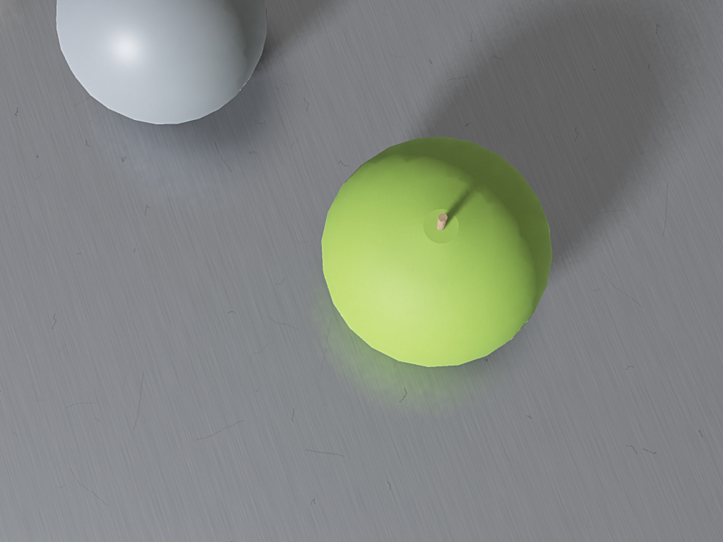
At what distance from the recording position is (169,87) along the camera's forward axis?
0.40 m

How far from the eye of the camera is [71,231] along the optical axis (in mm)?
439

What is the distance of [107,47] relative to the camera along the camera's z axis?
1.282ft

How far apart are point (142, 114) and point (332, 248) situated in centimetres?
7.6

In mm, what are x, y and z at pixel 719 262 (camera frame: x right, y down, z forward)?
(119, -3, 434)

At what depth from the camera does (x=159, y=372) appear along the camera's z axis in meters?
0.43

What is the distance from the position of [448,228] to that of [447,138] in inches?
1.45

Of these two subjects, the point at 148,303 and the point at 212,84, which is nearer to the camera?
the point at 212,84

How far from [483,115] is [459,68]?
18mm

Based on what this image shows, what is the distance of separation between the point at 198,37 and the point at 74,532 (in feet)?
0.53

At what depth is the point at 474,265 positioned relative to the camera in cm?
37.0

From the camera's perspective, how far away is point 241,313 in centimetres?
43.2

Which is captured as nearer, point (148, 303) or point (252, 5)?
point (252, 5)

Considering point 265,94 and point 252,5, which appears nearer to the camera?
point 252,5

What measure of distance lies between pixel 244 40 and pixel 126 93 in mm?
40

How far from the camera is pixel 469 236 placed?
0.37m

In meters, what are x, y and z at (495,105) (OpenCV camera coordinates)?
(0.046, -0.057, 0.446)

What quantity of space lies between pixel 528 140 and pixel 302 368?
0.11 m

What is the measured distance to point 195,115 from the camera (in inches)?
16.33

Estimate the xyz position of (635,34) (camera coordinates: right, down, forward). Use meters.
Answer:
(0.095, -0.081, 0.451)

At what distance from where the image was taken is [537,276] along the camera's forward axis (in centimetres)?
38.4
